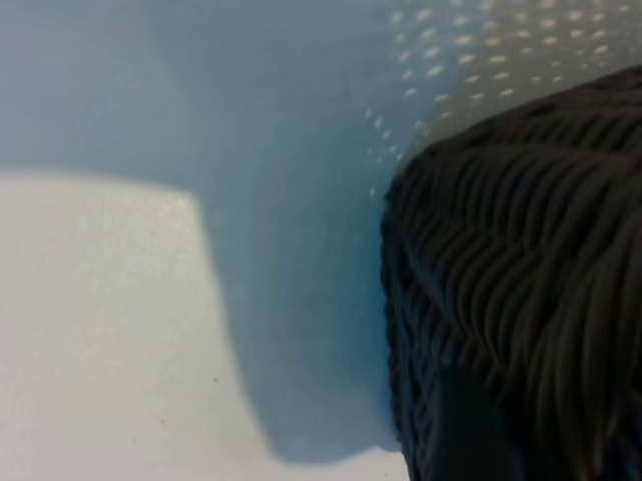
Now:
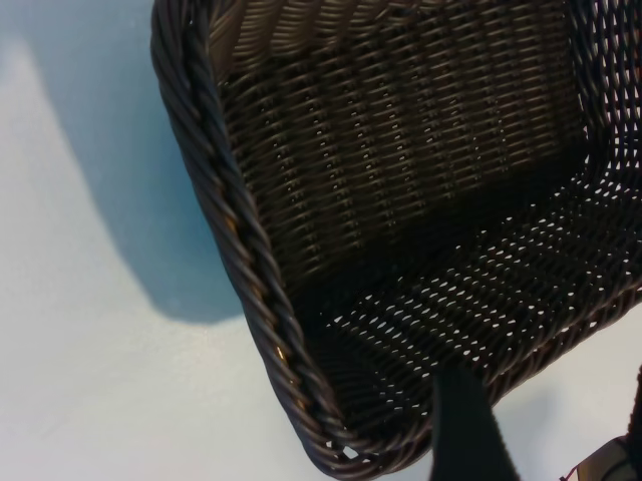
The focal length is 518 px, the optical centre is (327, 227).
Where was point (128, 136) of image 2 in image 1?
[281, 296]
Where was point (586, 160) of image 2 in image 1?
out of view
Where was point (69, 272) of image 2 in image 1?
[164, 467]
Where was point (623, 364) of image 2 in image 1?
out of view
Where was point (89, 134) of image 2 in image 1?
[230, 301]
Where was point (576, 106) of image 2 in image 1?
out of view
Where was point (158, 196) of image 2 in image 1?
[297, 363]
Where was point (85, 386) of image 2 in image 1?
out of view
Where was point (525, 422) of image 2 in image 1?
out of view
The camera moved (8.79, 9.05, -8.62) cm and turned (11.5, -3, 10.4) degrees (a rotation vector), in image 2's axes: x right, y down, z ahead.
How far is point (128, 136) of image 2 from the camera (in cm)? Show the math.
In image 1: (281, 296)
Lens distortion: small
Without the rotation = (281, 296) rotated by (-11.5, 3, -10.4) degrees = (330, 411)
Parallax in y = 411 - 136 = 275 px
Pixels from centre = 411 - 227 = 184 px
Depth = (focal length × move down - pixels from centre × move ahead) / parallax = (518 × 9.05 - 184 × (-8.62)) / 275 = (4687.9 - (-1586.08)) / 275 = 6273.98 / 275 = 22.8 cm
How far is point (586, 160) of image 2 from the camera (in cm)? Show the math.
In image 1: out of view, so can't triangulate
Estimated depth ≈ 37.5 cm
